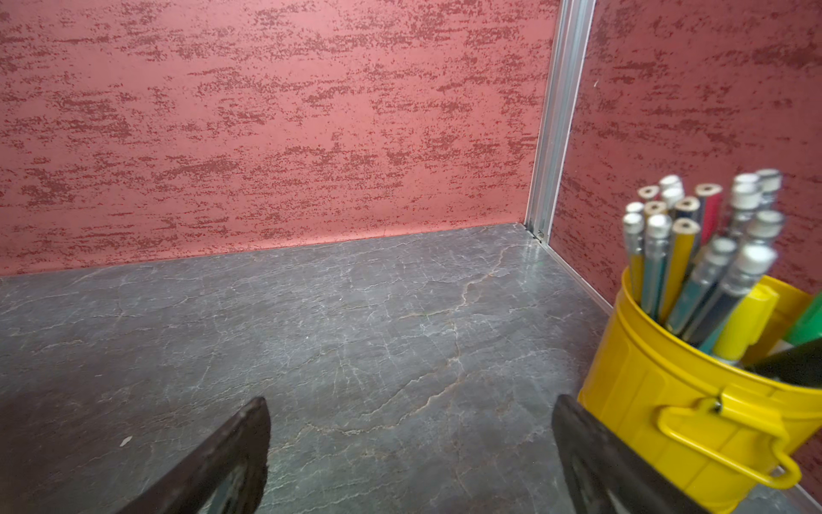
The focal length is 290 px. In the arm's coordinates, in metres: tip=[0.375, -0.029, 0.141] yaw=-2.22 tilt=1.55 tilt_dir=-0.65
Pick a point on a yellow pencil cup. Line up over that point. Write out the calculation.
Yellow pencil cup: pixel (694, 401)
Where the gripper would land: below the image
Offset right in the image ≈ 0.128 m
Offset up in the image ≈ 0.025 m
Image right, in the arm's axes = (cos(yaw), sin(yaw)) = (cos(-2.22), sin(-2.22)) = (-0.605, -0.797)
Image up, in the arm's axes = (-sin(yaw), cos(yaw)) = (0.797, -0.605)
Move = offset right · image right + offset up · image up = 0.128 · (-0.605, -0.797) + 0.025 · (0.797, -0.605) = (-0.058, -0.117) m
Goal = tip + move = (0.375, -0.029) + (-0.058, -0.117) = (0.317, -0.146) m
Length of the move = √((-0.058)² + (-0.117)²) = 0.131 m
Lined up to begin with (within 0.02 m)? 0.131 ≥ 0.02, so no
